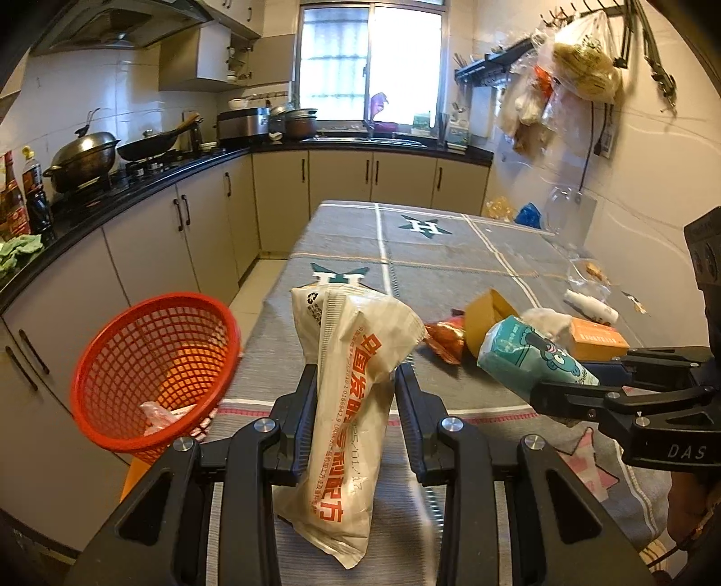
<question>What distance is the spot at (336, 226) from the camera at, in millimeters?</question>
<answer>477 mm.</answer>
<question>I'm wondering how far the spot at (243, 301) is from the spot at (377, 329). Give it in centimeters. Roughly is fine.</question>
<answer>148 cm.</answer>
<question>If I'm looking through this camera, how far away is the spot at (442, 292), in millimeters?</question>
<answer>334 mm.</answer>
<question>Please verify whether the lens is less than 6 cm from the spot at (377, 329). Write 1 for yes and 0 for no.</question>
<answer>0</answer>
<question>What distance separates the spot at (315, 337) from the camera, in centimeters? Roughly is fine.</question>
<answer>12 cm.</answer>
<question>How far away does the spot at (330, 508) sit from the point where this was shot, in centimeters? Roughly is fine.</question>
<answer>8 cm.</answer>
